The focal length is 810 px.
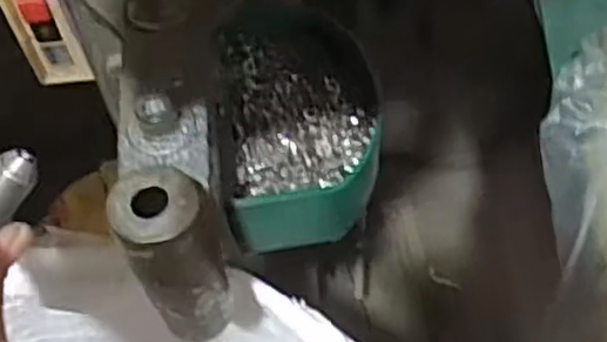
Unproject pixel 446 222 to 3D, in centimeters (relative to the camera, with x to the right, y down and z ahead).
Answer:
(24.0, 8.7, 136.4)

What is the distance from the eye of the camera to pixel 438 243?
137.5cm

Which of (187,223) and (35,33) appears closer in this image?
(187,223)

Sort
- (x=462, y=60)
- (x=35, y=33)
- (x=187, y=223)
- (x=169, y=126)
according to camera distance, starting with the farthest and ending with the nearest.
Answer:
(x=462, y=60)
(x=35, y=33)
(x=169, y=126)
(x=187, y=223)

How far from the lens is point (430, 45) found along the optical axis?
1.298 m

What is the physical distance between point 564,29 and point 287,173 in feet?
0.786

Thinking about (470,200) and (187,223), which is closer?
(187,223)

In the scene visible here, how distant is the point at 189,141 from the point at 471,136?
994mm

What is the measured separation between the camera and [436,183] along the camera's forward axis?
4.447 ft

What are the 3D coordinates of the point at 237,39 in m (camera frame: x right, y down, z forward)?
(-0.040, -0.079, 0.490)

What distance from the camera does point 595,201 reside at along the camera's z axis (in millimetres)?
454

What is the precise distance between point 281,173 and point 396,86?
914mm

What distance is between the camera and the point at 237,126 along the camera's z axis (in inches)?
18.47

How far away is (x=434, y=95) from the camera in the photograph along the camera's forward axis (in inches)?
51.92

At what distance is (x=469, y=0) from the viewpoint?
1.237 meters

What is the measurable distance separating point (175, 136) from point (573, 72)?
28.4 cm

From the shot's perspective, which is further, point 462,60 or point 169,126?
point 462,60

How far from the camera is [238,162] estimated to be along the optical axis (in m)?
0.463

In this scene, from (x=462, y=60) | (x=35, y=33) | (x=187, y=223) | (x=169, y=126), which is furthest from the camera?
(x=462, y=60)

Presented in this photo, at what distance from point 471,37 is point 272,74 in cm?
83.5

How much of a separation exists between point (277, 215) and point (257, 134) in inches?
2.02

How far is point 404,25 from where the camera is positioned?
4.290ft

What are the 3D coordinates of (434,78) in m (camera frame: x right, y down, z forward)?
(0.211, -0.148, 1.315)
